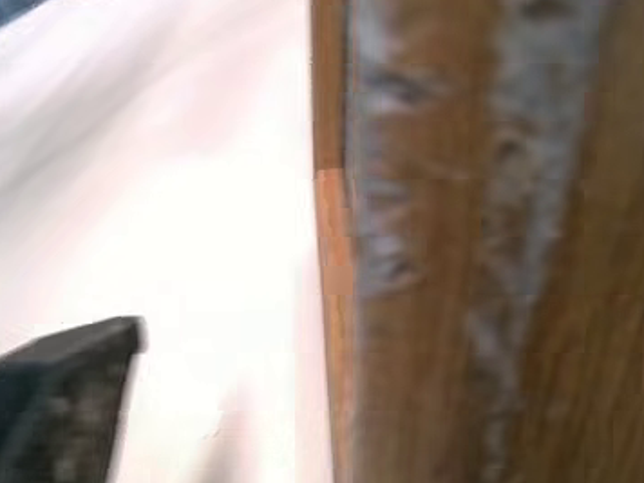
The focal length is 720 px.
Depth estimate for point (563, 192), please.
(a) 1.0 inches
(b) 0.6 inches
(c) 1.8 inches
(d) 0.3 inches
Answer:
c
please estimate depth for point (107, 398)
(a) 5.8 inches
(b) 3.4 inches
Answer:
b
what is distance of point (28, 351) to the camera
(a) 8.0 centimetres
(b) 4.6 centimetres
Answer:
a
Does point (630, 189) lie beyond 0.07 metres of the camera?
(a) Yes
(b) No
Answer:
b
